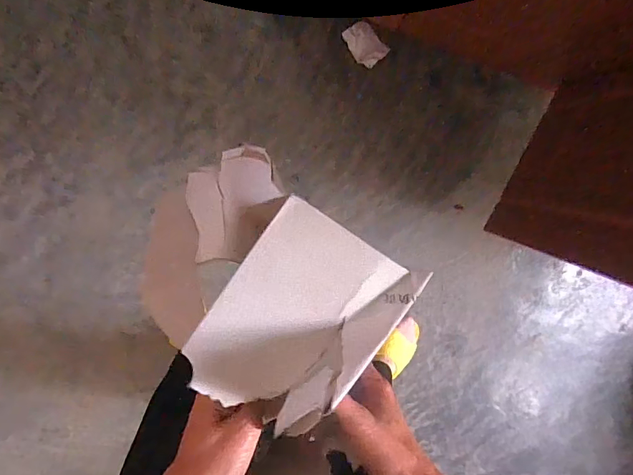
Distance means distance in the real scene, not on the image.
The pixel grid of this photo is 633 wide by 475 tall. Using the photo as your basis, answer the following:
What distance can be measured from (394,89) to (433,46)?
115mm

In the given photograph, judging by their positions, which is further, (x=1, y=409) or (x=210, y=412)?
(x=1, y=409)

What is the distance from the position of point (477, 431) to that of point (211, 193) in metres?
0.978

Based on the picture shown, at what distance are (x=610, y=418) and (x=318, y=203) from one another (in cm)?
89.4

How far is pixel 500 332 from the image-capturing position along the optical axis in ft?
3.359

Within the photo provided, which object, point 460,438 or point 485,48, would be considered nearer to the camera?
point 485,48

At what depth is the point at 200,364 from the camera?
254 millimetres

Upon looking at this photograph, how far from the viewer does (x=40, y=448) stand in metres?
1.012

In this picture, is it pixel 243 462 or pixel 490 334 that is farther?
pixel 490 334

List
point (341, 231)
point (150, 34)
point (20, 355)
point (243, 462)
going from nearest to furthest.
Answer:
point (341, 231) < point (243, 462) < point (150, 34) < point (20, 355)

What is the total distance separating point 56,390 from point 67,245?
348 mm

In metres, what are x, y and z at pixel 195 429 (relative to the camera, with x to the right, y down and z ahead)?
(-0.086, 0.136, 0.303)

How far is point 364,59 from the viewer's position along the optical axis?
890mm

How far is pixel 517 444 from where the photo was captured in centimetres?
106.1

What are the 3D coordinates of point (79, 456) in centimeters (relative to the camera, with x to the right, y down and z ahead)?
(-56.0, 51.7, 100.8)

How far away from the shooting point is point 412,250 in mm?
982

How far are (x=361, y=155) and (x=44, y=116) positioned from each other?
67.0 centimetres

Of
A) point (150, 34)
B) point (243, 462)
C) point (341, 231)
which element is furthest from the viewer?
point (150, 34)

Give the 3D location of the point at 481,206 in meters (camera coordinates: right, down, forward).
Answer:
(0.366, -0.069, 0.948)

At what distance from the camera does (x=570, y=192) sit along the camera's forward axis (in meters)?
0.672

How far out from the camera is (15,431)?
101.5cm

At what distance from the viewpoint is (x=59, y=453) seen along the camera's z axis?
1010 millimetres

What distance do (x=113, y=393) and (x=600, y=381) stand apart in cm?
116.3
